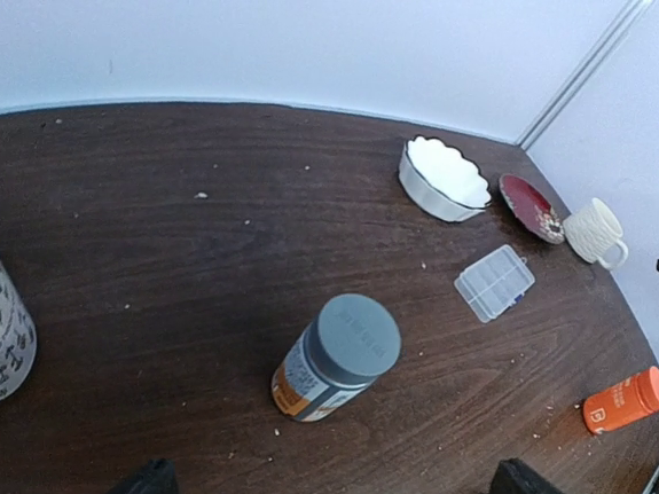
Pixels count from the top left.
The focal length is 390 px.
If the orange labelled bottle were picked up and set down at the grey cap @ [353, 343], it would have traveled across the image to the left.
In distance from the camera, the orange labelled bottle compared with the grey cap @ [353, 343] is farther.
